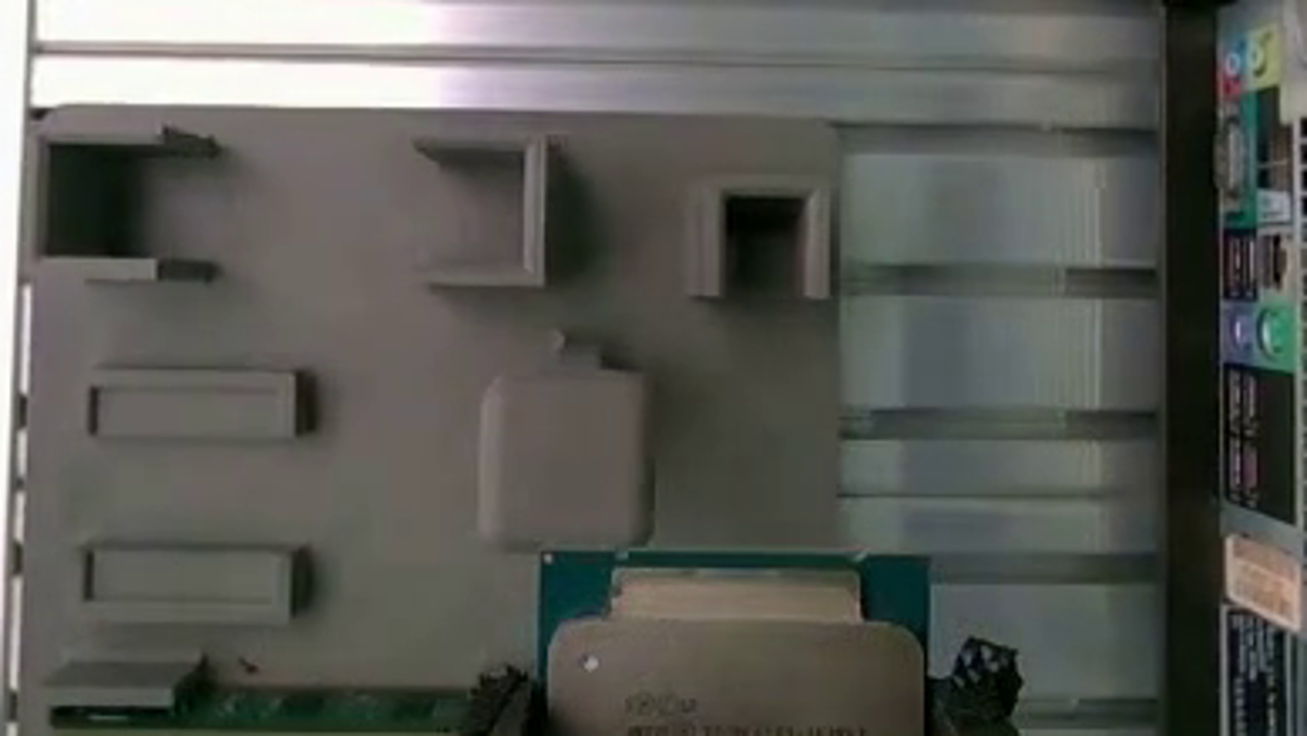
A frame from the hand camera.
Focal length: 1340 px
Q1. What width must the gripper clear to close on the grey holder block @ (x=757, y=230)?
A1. 3.6 cm

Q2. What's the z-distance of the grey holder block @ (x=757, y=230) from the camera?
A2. 35.5 cm

